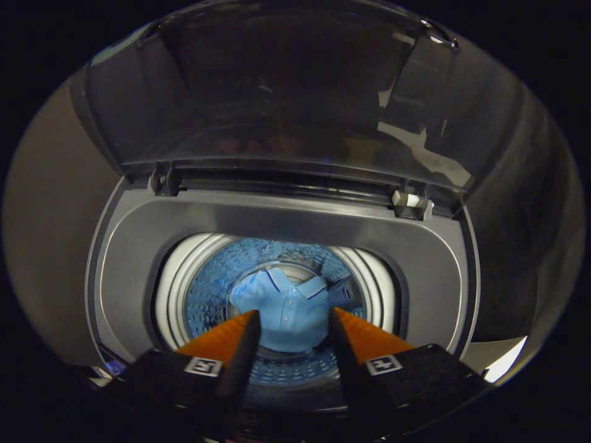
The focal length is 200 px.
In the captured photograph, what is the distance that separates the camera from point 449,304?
0.122 meters

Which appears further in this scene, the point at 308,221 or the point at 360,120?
the point at 308,221

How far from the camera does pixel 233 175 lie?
166mm

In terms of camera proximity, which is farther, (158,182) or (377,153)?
(158,182)

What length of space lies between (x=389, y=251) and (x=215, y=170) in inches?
7.32

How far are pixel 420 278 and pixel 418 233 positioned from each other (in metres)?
0.058

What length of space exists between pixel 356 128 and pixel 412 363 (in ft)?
0.504

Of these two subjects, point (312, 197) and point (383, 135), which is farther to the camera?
point (312, 197)

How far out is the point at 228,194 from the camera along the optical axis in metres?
0.152

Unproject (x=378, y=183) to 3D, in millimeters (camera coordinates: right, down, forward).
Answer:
(68, -37, 154)

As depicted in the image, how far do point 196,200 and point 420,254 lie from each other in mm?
204

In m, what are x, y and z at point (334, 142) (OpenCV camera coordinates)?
(0.027, -0.063, 0.128)

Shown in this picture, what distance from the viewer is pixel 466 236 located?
0.447 feet

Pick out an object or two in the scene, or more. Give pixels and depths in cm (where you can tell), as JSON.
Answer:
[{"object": "hinge", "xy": [409, 200], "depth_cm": 14.6}, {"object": "washing machine", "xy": [144, 246]}, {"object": "lid", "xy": [267, 92]}, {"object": "drum", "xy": [205, 289]}]

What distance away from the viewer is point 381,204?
15.8 centimetres

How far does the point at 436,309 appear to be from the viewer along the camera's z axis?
135mm

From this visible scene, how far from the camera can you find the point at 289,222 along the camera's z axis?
161 millimetres

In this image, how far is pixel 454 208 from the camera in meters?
0.153
